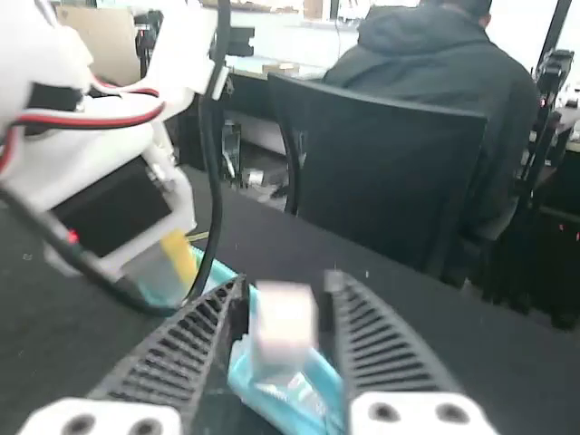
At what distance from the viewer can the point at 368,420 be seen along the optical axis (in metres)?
0.07

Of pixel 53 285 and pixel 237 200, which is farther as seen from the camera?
pixel 237 200

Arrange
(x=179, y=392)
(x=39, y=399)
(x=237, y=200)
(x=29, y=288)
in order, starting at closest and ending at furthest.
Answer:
(x=179, y=392)
(x=39, y=399)
(x=29, y=288)
(x=237, y=200)

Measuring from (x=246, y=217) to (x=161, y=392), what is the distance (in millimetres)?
491

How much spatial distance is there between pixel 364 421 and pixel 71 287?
0.44 metres

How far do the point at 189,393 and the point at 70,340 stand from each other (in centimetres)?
35.3

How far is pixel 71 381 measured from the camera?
0.34 meters

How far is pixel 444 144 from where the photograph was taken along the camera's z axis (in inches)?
21.29

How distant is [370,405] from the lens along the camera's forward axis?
74 mm

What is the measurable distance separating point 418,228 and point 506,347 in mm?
267

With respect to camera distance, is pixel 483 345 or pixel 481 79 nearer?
pixel 483 345

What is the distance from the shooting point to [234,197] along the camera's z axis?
2.039 ft

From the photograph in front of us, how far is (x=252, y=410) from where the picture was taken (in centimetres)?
31.8

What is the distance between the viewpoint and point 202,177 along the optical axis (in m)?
0.69

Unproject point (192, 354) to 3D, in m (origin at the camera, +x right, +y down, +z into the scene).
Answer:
(-0.020, 0.031, 0.091)

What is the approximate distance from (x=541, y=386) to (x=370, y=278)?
18.4cm

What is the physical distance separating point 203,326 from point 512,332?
399 mm

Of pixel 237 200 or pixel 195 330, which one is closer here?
pixel 195 330

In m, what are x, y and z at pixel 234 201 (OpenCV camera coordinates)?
(-0.074, -0.019, 0.607)

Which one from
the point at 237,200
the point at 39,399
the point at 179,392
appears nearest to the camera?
the point at 179,392

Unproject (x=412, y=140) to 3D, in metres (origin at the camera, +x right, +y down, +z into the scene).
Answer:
(0.176, -0.102, 0.566)

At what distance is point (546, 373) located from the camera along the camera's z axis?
0.36 metres

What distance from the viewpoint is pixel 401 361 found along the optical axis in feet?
0.29
